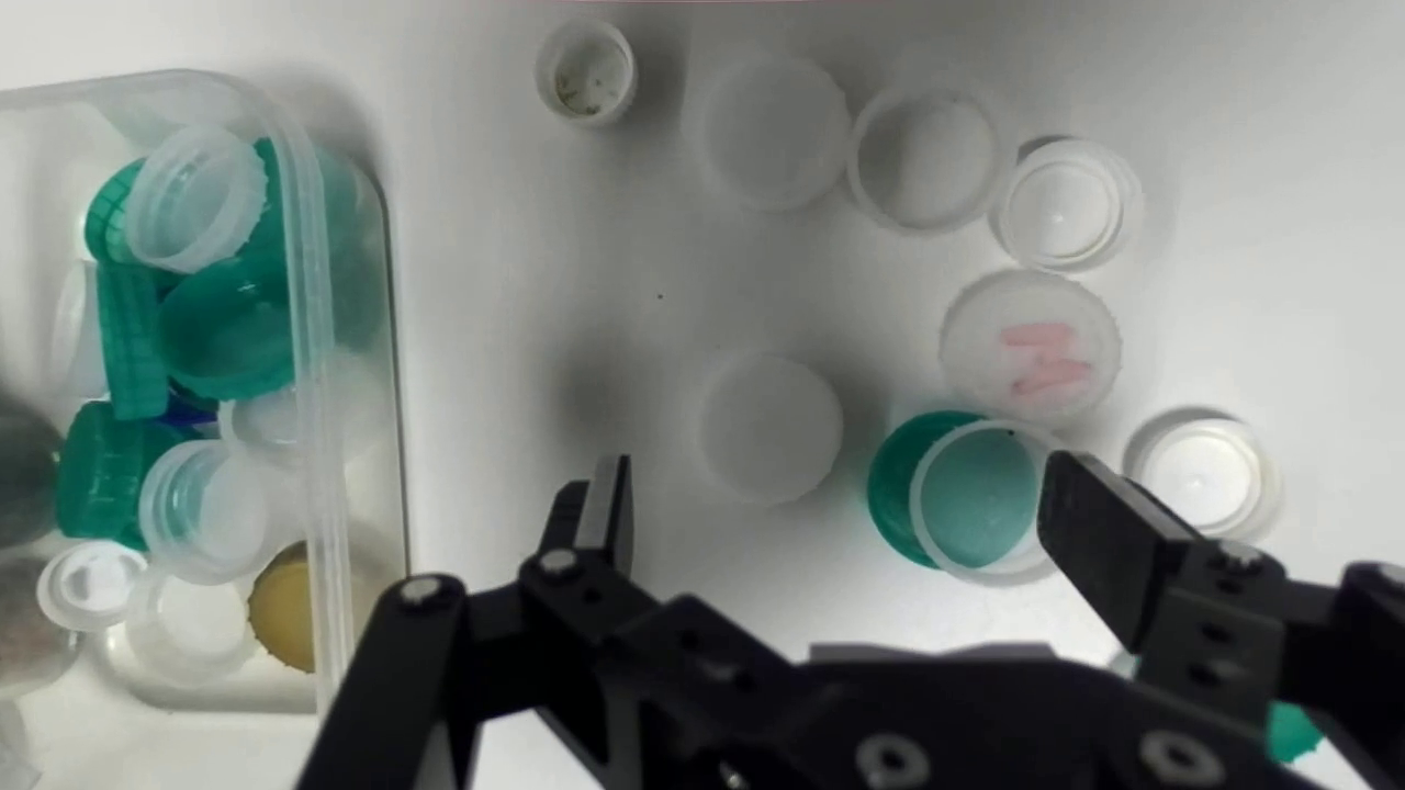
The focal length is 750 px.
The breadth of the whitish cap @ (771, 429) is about 3.9 cm.
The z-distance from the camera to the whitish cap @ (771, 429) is 19.6 cm.
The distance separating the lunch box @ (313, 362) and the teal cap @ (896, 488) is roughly 14.5 cm.
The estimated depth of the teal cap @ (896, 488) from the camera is 19.1 cm.
